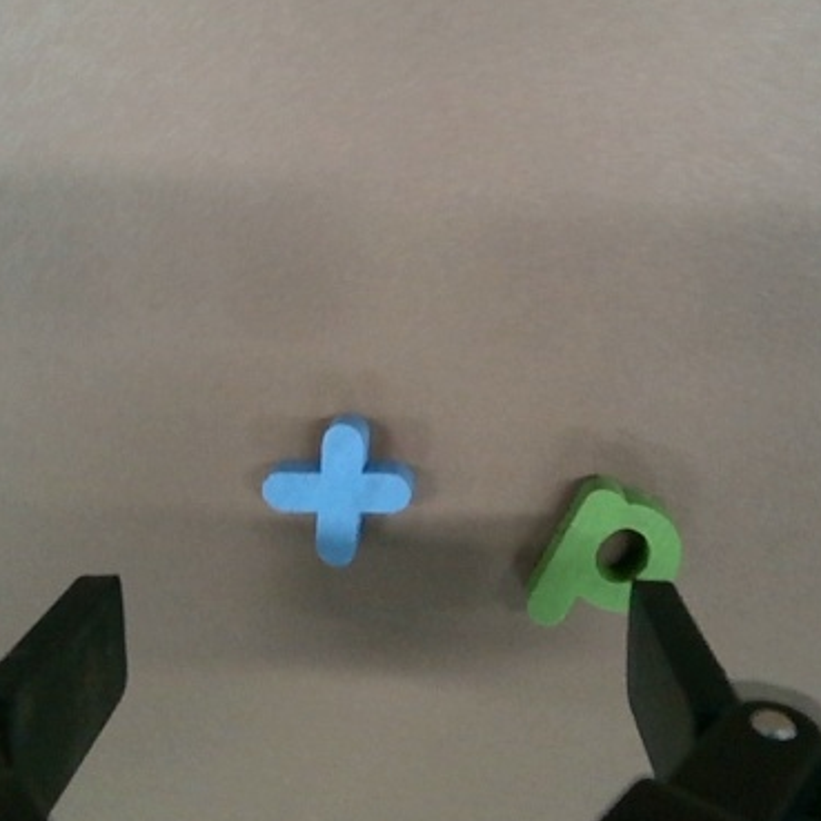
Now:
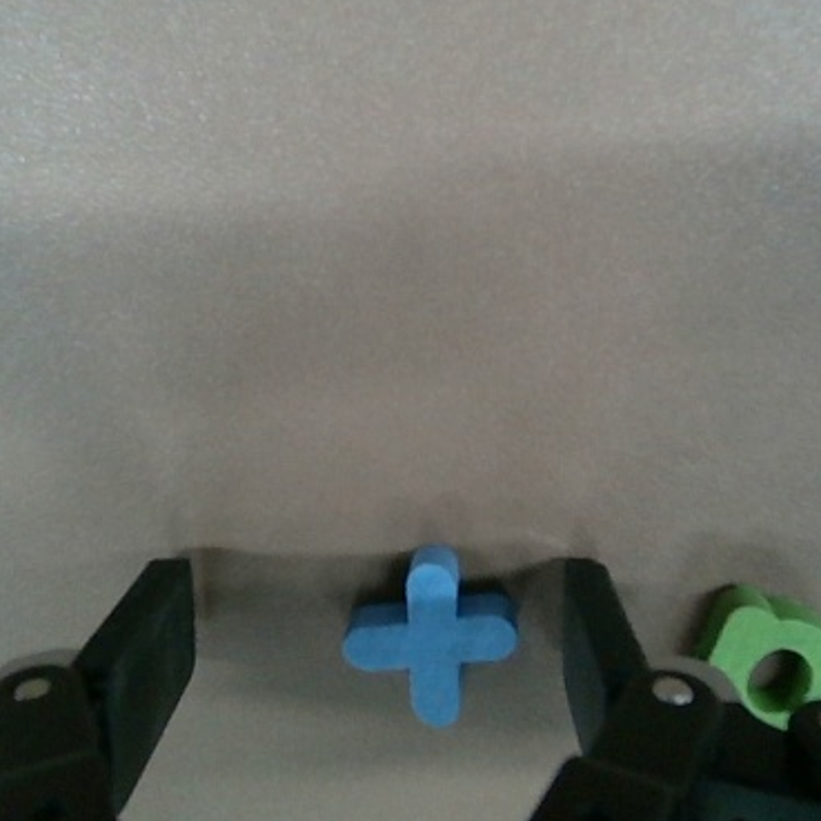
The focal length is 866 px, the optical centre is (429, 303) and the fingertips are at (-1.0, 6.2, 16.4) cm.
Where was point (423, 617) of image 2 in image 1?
[334, 469]
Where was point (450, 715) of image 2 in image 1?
[347, 556]
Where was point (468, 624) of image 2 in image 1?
[371, 479]
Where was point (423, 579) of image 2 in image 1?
[338, 437]
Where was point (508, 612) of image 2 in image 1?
[405, 474]
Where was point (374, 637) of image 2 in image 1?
[290, 482]
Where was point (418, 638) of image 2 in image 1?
[327, 486]
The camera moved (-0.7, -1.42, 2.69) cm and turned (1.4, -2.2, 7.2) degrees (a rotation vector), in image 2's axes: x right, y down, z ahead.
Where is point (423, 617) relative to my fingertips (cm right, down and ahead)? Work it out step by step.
Match in image 1: (334, 469)
Lens distortion: small
Without the rotation = (334, 469) rotated by (-1.4, 2.2, -7.2) degrees = (390, 499)
Parallax in y = 499 - 617 = -118 px
Pixels from centre = 499 - 303 = 196 px
Depth = (focal length × move down - pixels from centre × move ahead) / parallax = (866 × (-1.42) - 196 × 2.69) / (-118) = (-1229.72 - 527.24) / (-118) = -1756.96 / (-118) = 14.9 cm
Right of the camera = (x - centre x) × depth / focal length = (423 - 429) × 14.9 / 866 = -0.1 cm
Down from the camera = (y - centre y) × depth / focal length = (617 - 303) × 14.9 / 866 = 5.4 cm
Offset = (right, down, depth) - fingertips = (-0.1, 5.4, 14.9) - (-1.0, 6.2, 16.4) = (0.9, -0.8, -1.5) cm
Is that point where the fingertips would close? yes
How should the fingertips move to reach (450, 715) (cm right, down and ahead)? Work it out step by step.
Match in image 1: (347, 556)
Lens distortion: small
Without the rotation = (347, 556) rotated by (-1.4, 2.2, -7.2) degrees = (414, 585)
Parallax in y = 585 - 715 = -130 px
Pixels from centre = 585 - 303 = 282 px
Depth = (focal length × move down - pixels from centre × move ahead) / parallax = (866 × (-1.42) - 282 × 2.69) / (-130) = (-1229.72 - 758.58) / (-130) = -1988.3 / (-130) = 15.3 cm
Right of the camera = (x - centre x) × depth / focal length = (450 - 429) × 15.3 / 866 = 0.4 cm
Down from the camera = (y - centre y) × depth / focal length = (715 - 303) × 15.3 / 866 = 7.3 cm
Offset = (right, down, depth) - fingertips = (0.4, 7.3, 15.3) - (-1.0, 6.2, 16.4) = (1.4, 1.1, -1.1) cm
Is that point where the fingertips would close? maybe
